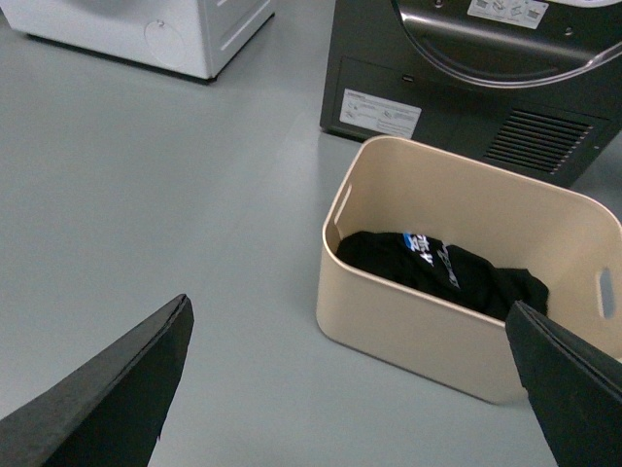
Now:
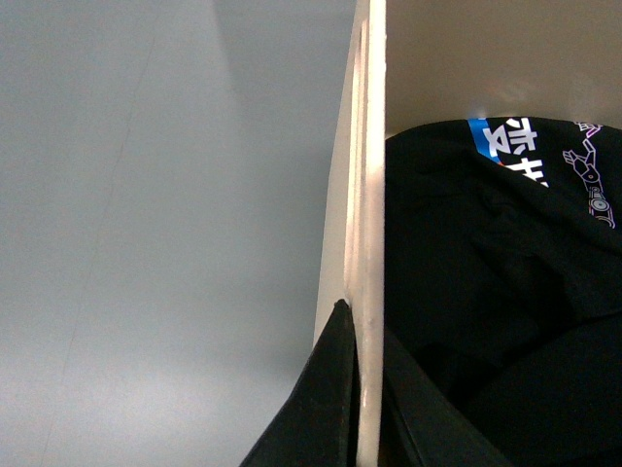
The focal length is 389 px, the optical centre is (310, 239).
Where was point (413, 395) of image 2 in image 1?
on the gripper
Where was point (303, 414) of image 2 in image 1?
on the gripper
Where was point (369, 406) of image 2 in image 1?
moved
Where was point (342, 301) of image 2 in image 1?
on the gripper
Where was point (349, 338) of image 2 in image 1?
on the gripper
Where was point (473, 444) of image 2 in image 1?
on the gripper
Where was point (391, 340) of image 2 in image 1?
on the gripper
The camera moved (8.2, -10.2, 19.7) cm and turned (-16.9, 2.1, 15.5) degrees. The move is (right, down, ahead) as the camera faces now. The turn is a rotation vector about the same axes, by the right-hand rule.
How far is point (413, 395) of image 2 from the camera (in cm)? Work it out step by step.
Match in image 1: it moves with the camera, so can't triangulate
Estimated depth: about 6.6 cm
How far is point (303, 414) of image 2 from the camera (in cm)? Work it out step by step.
Match in image 1: it moves with the camera, so can't triangulate
Estimated depth: about 6.1 cm
